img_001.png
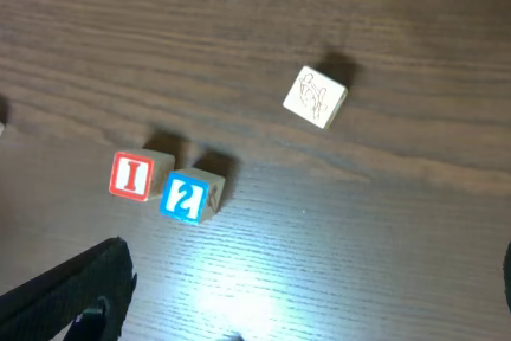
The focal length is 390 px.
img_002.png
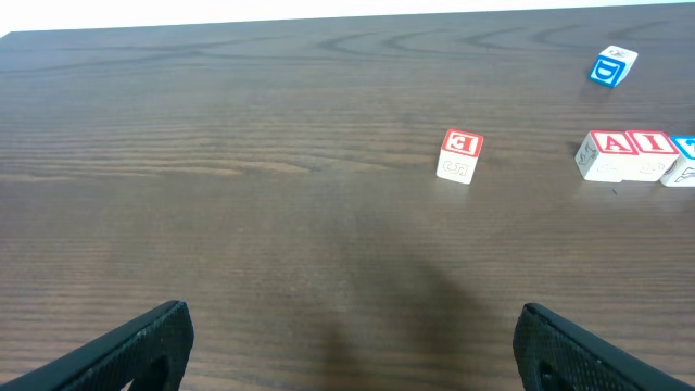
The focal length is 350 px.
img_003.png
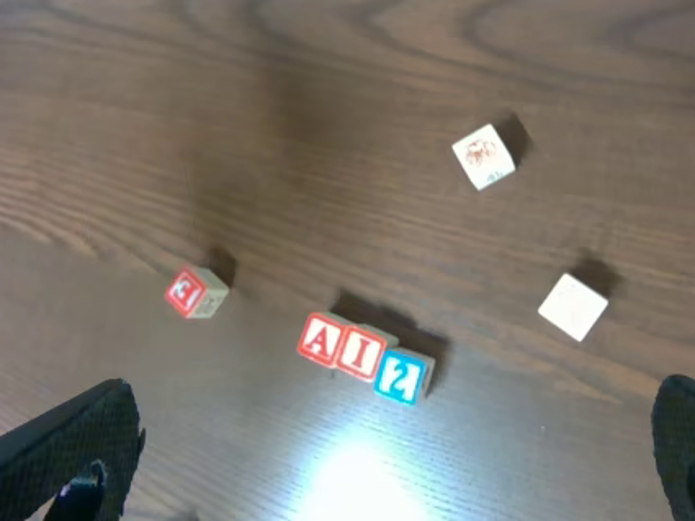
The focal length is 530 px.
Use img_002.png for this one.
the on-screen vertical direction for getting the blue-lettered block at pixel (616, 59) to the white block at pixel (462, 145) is down
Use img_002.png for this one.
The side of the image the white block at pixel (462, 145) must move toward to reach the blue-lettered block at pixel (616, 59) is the right.
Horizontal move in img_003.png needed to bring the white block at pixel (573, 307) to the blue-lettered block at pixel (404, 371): left.
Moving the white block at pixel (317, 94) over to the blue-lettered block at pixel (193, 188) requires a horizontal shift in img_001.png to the left.
